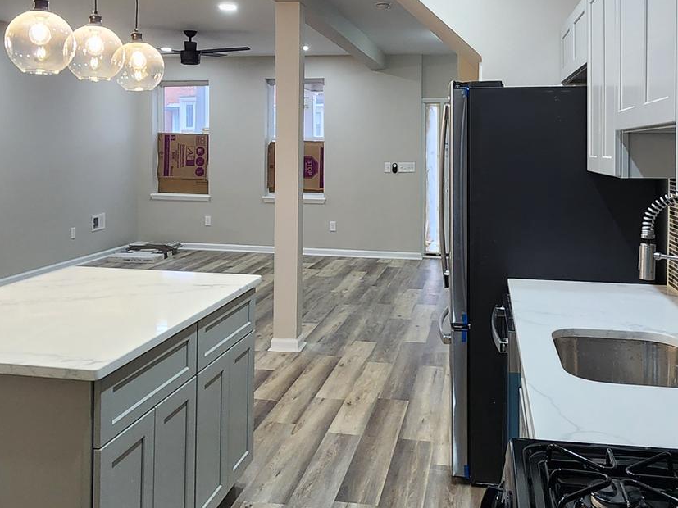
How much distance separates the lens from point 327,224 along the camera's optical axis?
28.9 feet

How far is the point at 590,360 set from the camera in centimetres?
217

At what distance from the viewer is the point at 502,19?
12.1 feet

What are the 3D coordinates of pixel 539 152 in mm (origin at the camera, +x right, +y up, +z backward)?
(842, 442, -2818)

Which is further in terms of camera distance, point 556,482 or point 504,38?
point 504,38

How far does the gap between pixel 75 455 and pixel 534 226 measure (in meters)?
1.90

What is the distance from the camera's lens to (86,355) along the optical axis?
1.85 meters

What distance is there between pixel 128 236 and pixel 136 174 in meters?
0.83

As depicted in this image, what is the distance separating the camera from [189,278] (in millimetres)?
2886

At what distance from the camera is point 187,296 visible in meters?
2.56

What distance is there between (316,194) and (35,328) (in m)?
6.76

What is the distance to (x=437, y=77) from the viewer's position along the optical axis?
818cm

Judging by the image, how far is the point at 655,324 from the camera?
216 cm

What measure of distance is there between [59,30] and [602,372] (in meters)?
2.18

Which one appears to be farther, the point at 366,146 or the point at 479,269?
the point at 366,146

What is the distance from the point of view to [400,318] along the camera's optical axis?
19.2 feet

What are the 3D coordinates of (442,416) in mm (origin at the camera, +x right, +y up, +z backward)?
(549, -813, -3798)

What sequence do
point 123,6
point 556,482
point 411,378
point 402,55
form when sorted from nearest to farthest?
point 556,482 < point 411,378 < point 123,6 < point 402,55

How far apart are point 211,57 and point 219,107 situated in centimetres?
67

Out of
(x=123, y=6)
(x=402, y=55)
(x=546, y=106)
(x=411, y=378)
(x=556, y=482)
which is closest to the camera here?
(x=556, y=482)

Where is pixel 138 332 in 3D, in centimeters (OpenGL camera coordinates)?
(-59, -21, -209)

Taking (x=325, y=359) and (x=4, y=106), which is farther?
(x=4, y=106)

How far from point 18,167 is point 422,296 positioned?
427cm
